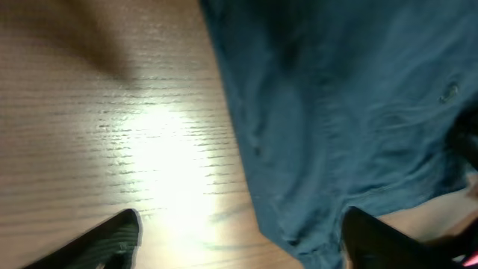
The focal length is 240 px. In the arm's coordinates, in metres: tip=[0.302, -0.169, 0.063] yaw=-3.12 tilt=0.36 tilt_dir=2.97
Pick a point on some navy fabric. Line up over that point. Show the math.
Navy fabric: at (349, 73)
Where the gripper would land: (200, 133)
Error right in the picture ≈ 0.100 m
Error up in the picture ≈ 0.033 m
Picture right, in the arm's axes = (cos(yaw), sin(yaw)) = (cos(-3.12), sin(-3.12)) = (-1.000, -0.022)
Picture up, in the arm's axes = (-sin(yaw), cos(yaw)) = (0.022, -1.000)
Move = error right * picture right + error up * picture up = 0.100 * (-1.000, -0.022) + 0.033 * (0.022, -1.000) = (-0.099, -0.035) m
Goal = tip + move = (0.302, -0.169) + (-0.099, -0.035) = (0.203, -0.204) m
Distance to move = sqrt((-0.099)^2 + (-0.035)^2) = 0.105 m
Already lined up (within 0.02 m)? 0.105 >= 0.02, so no
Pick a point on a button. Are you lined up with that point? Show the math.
Button: at (452, 90)
Where the gripper would land: (200, 133)
Error right in the picture ≈ 0.211 m
Error up in the picture ≈ 0.009 m
Picture right, in the arm's axes = (cos(yaw), sin(yaw)) = (cos(-3.12), sin(-3.12)) = (-1.000, -0.022)
Picture up, in the arm's axes = (-sin(yaw), cos(yaw)) = (0.022, -1.000)
Move = error right * picture right + error up * picture up = 0.211 * (-1.000, -0.022) + 0.009 * (0.022, -1.000) = (-0.211, -0.014) m
Goal = tip + move = (0.302, -0.169) + (-0.211, -0.014) = (0.091, -0.183) m
Distance to move = sqrt((-0.211)^2 + (-0.014)^2) = 0.211 m
Lined up (within 0.02 m)? 0.211 >= 0.02, so no
